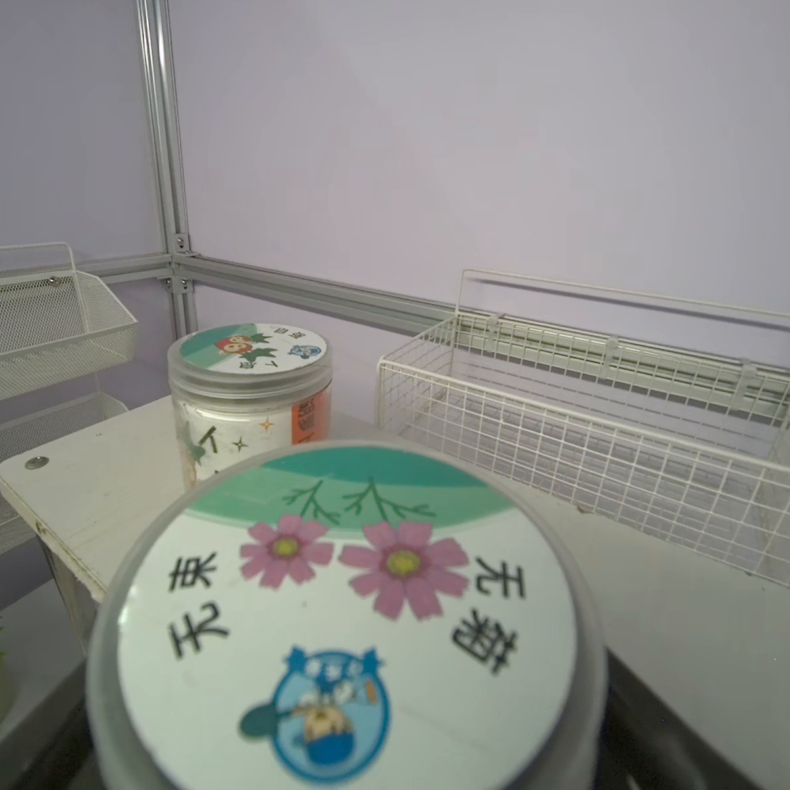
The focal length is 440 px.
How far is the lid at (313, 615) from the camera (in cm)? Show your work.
Real span ≈ 7.7 cm
Edge pixels: (99, 615), (595, 615)
Apparent span = 595 − 99 = 496 px
Distance from the camera = focal length × real span ÷ apparent span = 440 × 7.7 ÷ 496 = 6.8 cm
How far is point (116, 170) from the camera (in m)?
0.63
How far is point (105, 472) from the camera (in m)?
0.28
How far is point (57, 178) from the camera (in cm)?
57.4
